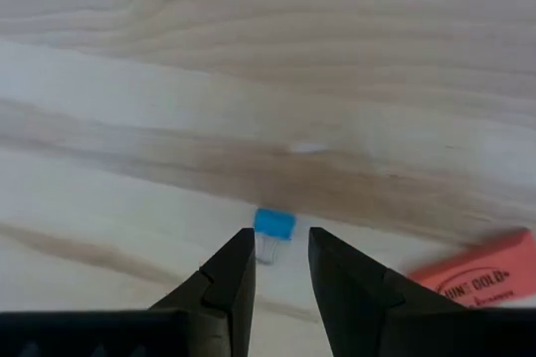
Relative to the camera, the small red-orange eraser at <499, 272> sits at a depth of 0.113 metres.
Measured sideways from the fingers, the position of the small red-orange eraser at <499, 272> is 0.079 metres right.
